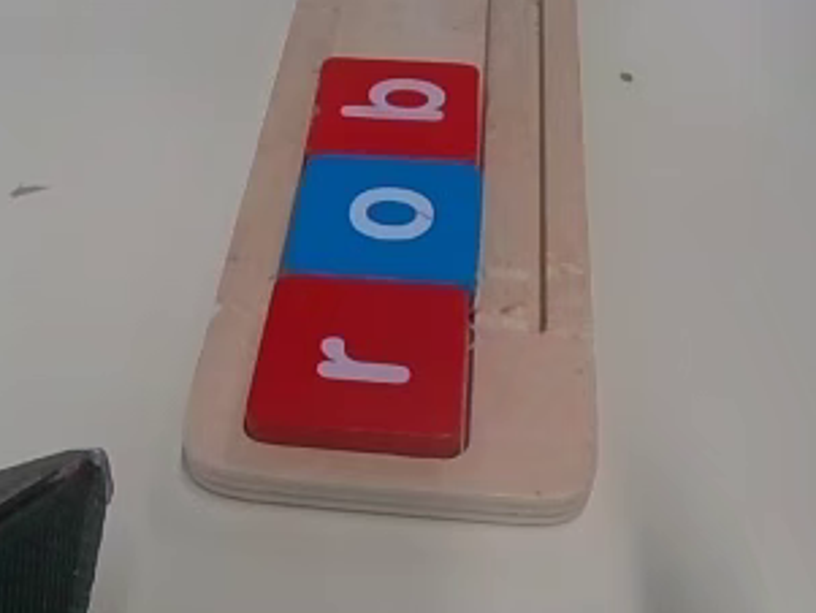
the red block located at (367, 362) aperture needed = 3 centimetres
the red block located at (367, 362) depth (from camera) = 16 centimetres
